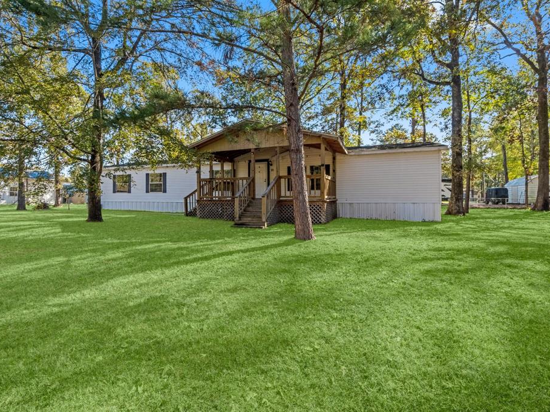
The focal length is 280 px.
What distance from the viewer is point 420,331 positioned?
8.51ft

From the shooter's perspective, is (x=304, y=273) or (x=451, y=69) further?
(x=451, y=69)

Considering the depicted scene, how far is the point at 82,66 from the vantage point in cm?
810

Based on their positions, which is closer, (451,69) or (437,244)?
(437,244)

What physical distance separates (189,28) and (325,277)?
6.25 metres

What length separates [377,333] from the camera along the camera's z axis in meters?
2.57

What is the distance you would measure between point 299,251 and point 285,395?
13.8 feet

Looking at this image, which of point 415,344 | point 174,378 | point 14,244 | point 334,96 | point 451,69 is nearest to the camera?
point 174,378

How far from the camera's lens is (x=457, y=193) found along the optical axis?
15454mm

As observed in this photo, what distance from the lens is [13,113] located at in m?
6.37

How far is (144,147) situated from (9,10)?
3.52m

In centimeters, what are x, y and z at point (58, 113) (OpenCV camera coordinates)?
(-588, -251, 759)

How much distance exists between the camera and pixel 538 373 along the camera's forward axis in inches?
79.1

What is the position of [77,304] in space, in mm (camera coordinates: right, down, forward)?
(-2246, 1123, 3169)

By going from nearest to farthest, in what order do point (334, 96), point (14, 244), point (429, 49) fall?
point (14, 244) < point (429, 49) < point (334, 96)

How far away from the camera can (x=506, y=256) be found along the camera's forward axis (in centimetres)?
544

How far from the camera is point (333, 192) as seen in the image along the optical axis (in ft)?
45.1

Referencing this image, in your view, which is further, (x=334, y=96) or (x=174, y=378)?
(x=334, y=96)

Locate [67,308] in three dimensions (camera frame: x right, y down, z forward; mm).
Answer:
(-2280, 1127, 3065)

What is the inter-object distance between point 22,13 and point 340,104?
1462cm

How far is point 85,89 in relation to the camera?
28.6 ft

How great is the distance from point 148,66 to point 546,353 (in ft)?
37.0

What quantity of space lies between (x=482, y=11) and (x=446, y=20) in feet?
2.02
